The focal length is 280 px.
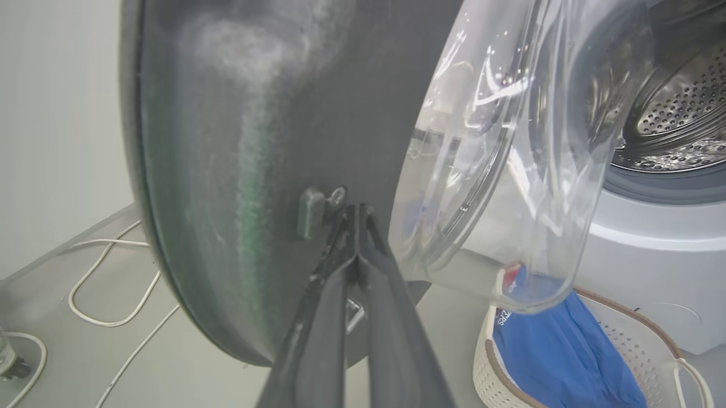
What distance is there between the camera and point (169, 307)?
0.622 metres

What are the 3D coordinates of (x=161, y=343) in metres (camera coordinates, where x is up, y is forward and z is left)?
(-0.305, 0.562, 0.413)

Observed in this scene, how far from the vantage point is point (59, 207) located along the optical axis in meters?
0.664

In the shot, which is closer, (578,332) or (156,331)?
(578,332)

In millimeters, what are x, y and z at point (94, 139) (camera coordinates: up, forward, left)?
(144, 673, 669)

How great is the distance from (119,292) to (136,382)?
24.7 centimetres

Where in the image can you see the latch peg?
(311,212)

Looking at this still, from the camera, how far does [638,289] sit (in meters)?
0.505

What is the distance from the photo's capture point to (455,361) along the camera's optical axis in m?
0.538

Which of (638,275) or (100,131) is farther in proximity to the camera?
(100,131)

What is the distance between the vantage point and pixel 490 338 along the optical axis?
16.58 inches

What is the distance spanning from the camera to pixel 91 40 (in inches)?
23.06

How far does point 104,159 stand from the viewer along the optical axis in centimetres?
71.2

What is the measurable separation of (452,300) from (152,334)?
65.7 cm

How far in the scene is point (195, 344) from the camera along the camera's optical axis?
0.559 m

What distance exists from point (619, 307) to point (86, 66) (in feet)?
3.919

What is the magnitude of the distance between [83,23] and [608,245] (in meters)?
1.147

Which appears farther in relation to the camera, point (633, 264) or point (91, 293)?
point (91, 293)
